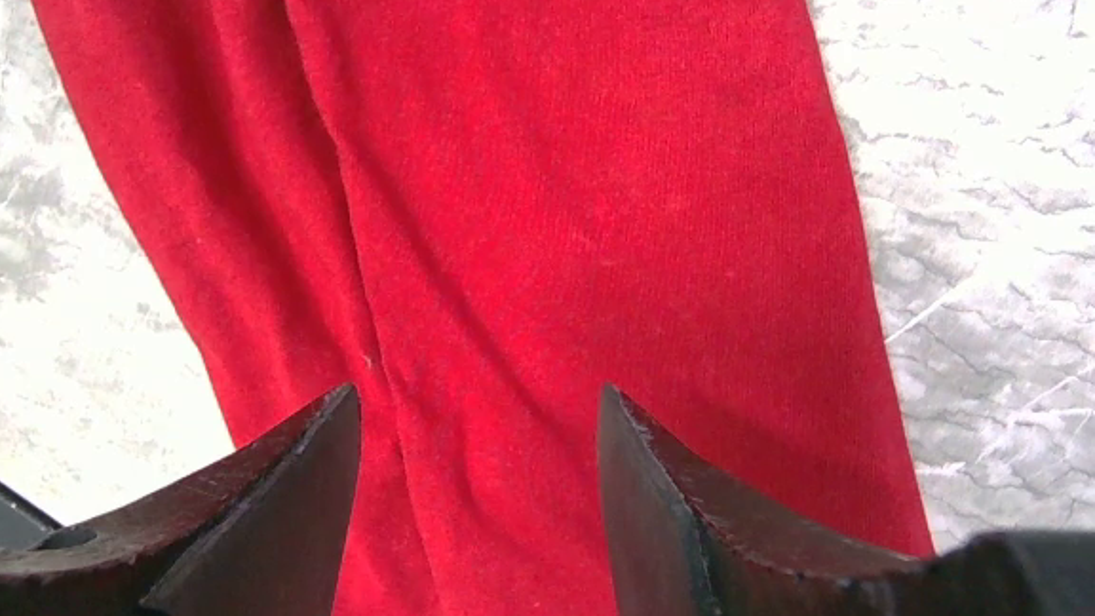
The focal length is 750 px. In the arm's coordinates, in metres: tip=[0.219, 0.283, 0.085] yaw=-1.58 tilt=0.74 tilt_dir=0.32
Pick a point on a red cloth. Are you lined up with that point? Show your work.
Red cloth: at (468, 137)
Where the gripper would land if it went straight down: (551, 338)
Offset right in the picture ≈ -0.024 m
Offset up in the picture ≈ 0.056 m
Picture right, in the arm's axes = (cos(yaw), sin(yaw)) = (cos(-1.58), sin(-1.58)) = (-0.009, -1.000)
Picture up, in the arm's axes = (-sin(yaw), cos(yaw)) = (1.000, -0.009)
Move = offset right × picture right + offset up × picture up = -0.024 × (-0.009, -1.000) + 0.056 × (1.000, -0.009) = (0.056, 0.023) m
Target = tip + move = (0.219, 0.283) + (0.056, 0.023) = (0.275, 0.306) m
Distance to move = √(0.056² + 0.023²) = 0.061 m
Lined up (within 0.02 m)? 0.061 ≥ 0.02, so no
